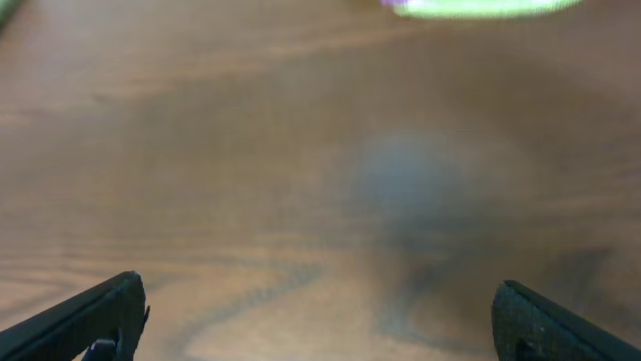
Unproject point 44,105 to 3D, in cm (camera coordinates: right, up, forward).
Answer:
(-29.7, 8.1, 37.9)

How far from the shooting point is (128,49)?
38.0 centimetres

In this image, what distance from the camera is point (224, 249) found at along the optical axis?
0.25 metres

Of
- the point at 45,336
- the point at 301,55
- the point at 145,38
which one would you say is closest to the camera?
the point at 45,336

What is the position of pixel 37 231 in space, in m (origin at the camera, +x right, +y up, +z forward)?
(-0.244, -0.044, 0.304)

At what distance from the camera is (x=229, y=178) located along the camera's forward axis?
10.79 inches

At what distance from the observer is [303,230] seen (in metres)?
0.24

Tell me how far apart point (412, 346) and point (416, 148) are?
0.400ft

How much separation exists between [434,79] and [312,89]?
94 millimetres

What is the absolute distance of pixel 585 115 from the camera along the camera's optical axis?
0.22m

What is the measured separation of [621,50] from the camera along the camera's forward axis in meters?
0.23

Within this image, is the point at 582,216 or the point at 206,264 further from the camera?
the point at 206,264

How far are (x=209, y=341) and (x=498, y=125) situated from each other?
232 millimetres

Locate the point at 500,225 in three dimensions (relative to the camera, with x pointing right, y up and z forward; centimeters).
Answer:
(10.5, -2.6, 21.0)

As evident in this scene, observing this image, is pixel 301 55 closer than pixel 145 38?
Yes

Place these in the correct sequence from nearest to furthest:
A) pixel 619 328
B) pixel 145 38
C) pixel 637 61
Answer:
pixel 619 328 → pixel 637 61 → pixel 145 38

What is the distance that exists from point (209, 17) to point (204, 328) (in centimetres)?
29.9

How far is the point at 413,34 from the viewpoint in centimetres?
28.5

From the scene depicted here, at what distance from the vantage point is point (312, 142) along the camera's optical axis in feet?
0.88

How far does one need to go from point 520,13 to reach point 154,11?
1.206ft

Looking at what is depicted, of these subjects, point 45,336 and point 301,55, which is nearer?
point 45,336

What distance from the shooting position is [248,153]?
27.9cm

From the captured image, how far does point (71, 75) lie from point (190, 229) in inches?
10.46
